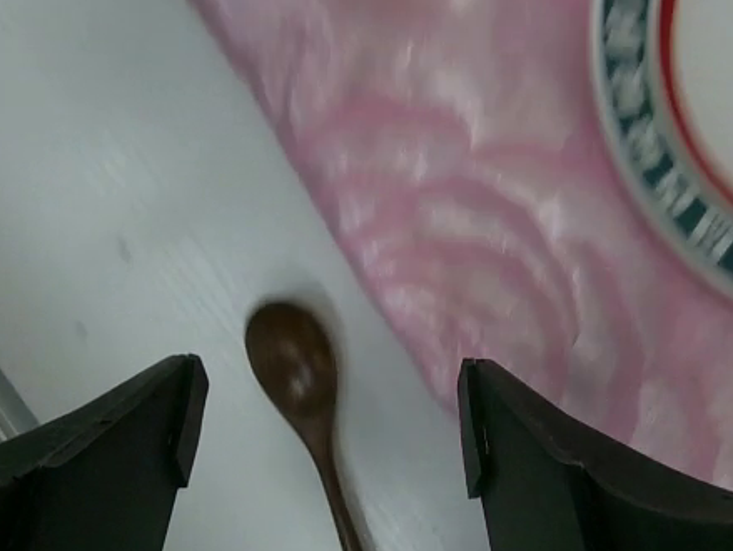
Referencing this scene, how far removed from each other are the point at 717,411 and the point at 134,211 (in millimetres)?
227

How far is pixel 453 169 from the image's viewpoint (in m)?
0.22

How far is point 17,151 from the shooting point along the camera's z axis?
0.27 m

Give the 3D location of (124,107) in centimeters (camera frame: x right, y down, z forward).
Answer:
(-9.6, -6.7, 25.9)

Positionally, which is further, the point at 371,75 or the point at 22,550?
the point at 371,75

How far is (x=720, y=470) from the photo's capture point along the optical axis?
218 mm

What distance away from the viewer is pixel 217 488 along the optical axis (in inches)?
10.62

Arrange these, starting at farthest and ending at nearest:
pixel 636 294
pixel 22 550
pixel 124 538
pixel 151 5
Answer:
pixel 151 5
pixel 636 294
pixel 124 538
pixel 22 550

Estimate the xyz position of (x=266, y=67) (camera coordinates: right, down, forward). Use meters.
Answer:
(-0.035, -0.073, 0.230)

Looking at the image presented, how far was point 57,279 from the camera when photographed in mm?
274

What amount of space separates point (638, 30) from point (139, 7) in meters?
0.18

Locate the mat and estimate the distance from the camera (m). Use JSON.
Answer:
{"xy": [473, 227], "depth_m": 0.224}

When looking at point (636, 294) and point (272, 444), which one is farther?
point (272, 444)

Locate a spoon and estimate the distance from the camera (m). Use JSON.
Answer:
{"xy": [308, 396], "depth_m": 0.245}

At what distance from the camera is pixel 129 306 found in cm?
26.8

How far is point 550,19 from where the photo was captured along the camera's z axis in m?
0.22

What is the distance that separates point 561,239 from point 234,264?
0.12m

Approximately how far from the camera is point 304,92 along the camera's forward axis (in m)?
0.23

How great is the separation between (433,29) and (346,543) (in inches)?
7.60
